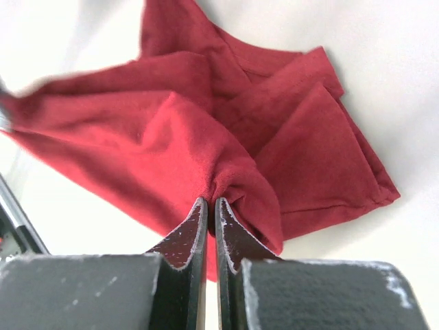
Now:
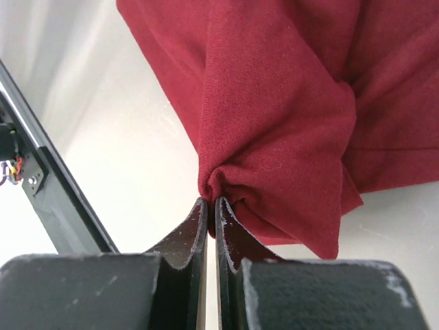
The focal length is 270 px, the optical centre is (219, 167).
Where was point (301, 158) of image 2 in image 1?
hidden
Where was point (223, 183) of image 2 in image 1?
moved
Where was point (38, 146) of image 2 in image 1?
[17, 225]
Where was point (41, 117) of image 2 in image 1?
[21, 199]
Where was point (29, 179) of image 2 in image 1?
[7, 257]
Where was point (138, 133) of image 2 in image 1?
[104, 209]
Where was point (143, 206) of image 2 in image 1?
hidden
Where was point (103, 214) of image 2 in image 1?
hidden
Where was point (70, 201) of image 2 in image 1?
hidden
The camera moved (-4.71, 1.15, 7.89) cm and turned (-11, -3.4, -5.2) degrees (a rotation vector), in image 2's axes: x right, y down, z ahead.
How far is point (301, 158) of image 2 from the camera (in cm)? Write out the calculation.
Same point in image 1: hidden, so can't triangulate
Depth by eye ~ 14.1 cm
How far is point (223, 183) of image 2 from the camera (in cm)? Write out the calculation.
Same point in image 1: it moved, so can't triangulate
Depth by eye ~ 13.8 cm
